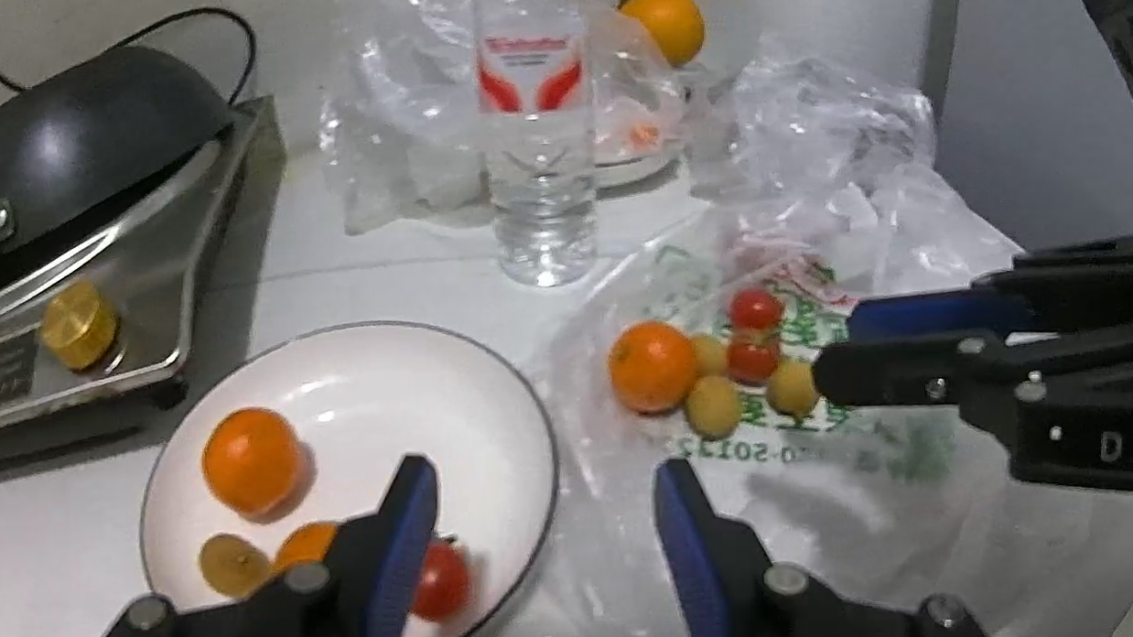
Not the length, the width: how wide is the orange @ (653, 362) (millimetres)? 39
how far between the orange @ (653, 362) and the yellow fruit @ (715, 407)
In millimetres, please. 33
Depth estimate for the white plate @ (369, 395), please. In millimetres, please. 259
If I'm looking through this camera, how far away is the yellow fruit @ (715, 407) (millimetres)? 232
